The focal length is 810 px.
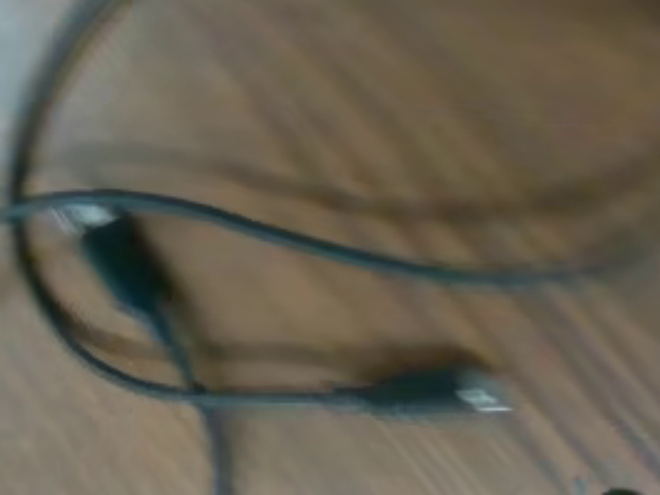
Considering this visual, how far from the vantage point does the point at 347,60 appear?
0.690 ft

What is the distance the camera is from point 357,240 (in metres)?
0.209

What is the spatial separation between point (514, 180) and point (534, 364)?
4.4cm

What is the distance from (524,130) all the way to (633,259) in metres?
0.038

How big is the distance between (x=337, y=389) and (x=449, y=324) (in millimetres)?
33

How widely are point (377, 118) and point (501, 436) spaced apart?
0.083m

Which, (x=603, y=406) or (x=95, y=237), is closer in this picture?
(x=603, y=406)

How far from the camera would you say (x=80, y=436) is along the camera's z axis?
0.225 metres

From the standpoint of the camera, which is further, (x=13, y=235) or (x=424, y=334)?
(x=13, y=235)

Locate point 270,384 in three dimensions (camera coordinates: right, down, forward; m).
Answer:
(-0.016, 0.036, 0.214)

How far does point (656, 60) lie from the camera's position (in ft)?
0.642

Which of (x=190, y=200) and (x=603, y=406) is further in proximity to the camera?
(x=190, y=200)

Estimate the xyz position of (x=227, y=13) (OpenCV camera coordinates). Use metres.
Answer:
(-0.028, -0.064, 0.217)

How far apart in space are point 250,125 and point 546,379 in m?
0.097

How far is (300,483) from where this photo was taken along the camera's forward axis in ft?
0.694

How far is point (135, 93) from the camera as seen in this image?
0.730ft

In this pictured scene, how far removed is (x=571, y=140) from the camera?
0.199m

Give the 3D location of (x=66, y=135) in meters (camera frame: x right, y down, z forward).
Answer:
(-0.077, -0.033, 0.227)

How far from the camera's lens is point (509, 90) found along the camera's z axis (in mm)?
202

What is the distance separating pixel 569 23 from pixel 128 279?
13.0 centimetres

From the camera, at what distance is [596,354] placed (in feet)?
0.648
